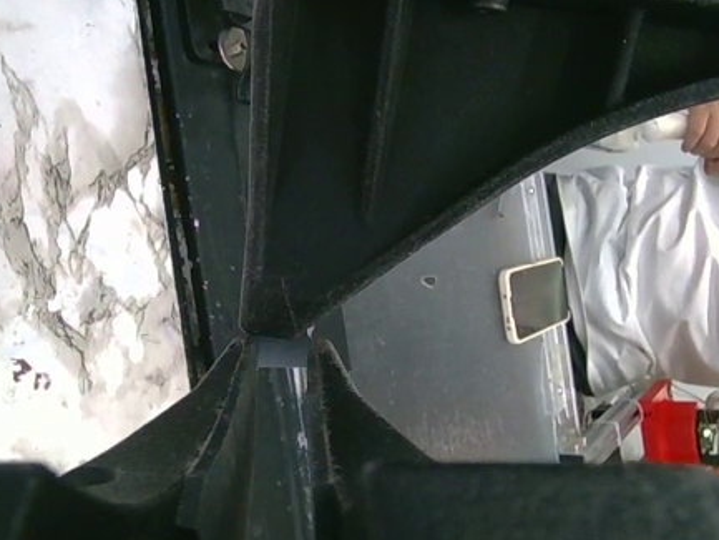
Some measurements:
* **lens-to-point at x=666, y=371 distance:** 106.2 centimetres
* **measured distance the point at x=374, y=270 to the point at x=666, y=371:** 106.4 centimetres
* **camera-to-point at x=175, y=211 distance:** 36.5 centimetres
* **which nearer the point at x=374, y=270 or the point at x=510, y=336:** the point at x=374, y=270
* **estimated depth of the point at x=552, y=245:** 82.6 centimetres
* **distance between the point at x=510, y=336 and the point at x=709, y=366:** 49.9 centimetres
